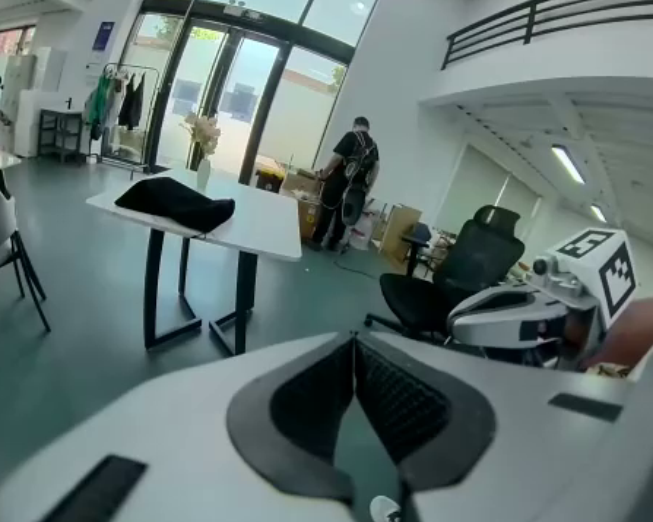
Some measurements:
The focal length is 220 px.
* **the surface at 276,177 range from camera (meters):** 2.96
* **true distance the bag near 176,199 to the surface at 231,329 (meters):** 0.90
* **viewer distance to the bag near 176,199 (meters):** 0.61
* **the surface at 345,141 z distance from camera (meters):** 2.07
* **the surface at 558,193 distance to camera (meters):** 3.79
